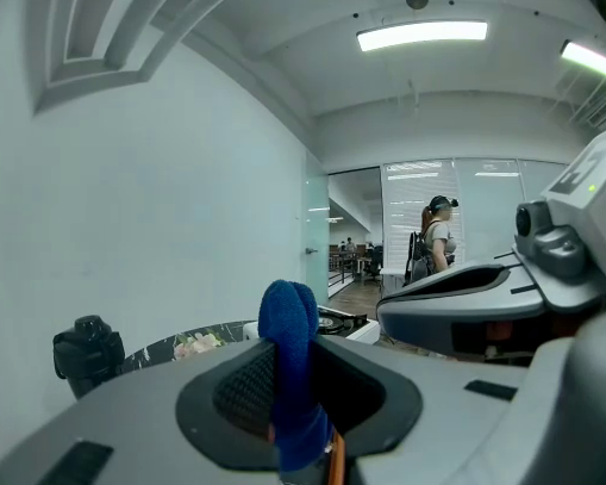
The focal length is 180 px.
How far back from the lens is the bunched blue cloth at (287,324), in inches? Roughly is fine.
4 inches
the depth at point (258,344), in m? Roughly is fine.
0.09 metres
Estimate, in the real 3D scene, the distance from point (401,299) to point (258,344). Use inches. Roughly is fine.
4 inches
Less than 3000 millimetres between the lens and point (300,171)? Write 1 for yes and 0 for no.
1
